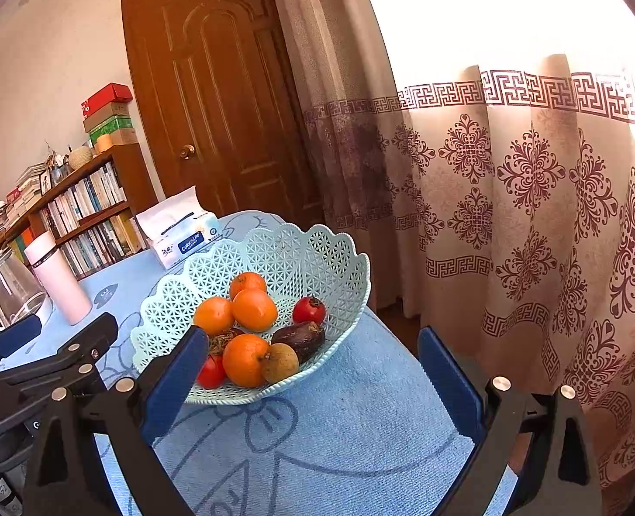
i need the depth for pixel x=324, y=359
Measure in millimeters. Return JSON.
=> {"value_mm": 141}
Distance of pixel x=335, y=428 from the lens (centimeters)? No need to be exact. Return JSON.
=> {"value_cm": 15}
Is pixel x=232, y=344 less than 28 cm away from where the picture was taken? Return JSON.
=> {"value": true}
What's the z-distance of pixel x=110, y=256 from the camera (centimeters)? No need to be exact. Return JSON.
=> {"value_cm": 112}
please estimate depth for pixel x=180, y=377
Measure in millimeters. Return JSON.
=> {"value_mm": 81}
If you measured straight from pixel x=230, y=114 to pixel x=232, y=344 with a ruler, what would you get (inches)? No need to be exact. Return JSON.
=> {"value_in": 48}
